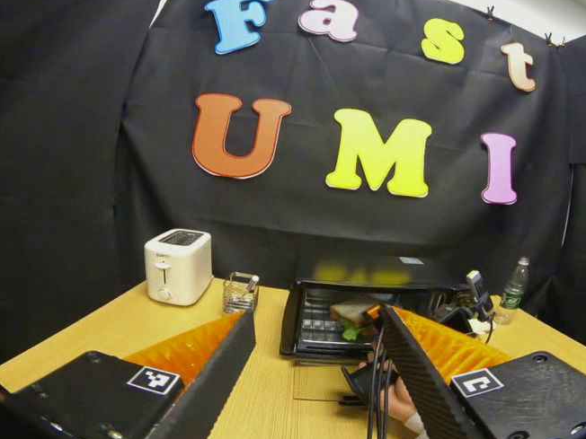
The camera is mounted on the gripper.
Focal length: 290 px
Prompt: From this vantage point, how far off is pixel <293, 11>?
(A) 302.3 cm
(B) 153.5 cm
(C) 78.0 cm
(D) 595.1 cm
Response: (C) 78.0 cm

Prompt: Check: pixel <489, 96> nearer than 160 cm to camera?
(A) No
(B) Yes
Response: (B) Yes

Prompt: How much is the distance from pixel <474, 203> to pixel <487, 207>?
(A) 3.6 cm
(B) 2.1 cm
(C) 10.8 cm
(D) 6.3 cm
Response: (D) 6.3 cm

Prompt: Which is nearest the camera out of pixel <504, 196> and pixel <122, 41>?
(A) pixel <504, 196>
(B) pixel <122, 41>
Response: (B) pixel <122, 41>

Prompt: Of pixel <487, 207> and pixel <161, 307>, which lies nearer to the camera?
(A) pixel <161, 307>
(B) pixel <487, 207>
Response: (A) pixel <161, 307>

Prompt: Distance of pixel <122, 41> relative to pixel <504, 196>?
(A) 142.7 cm
(B) 82.3 cm
Response: (A) 142.7 cm

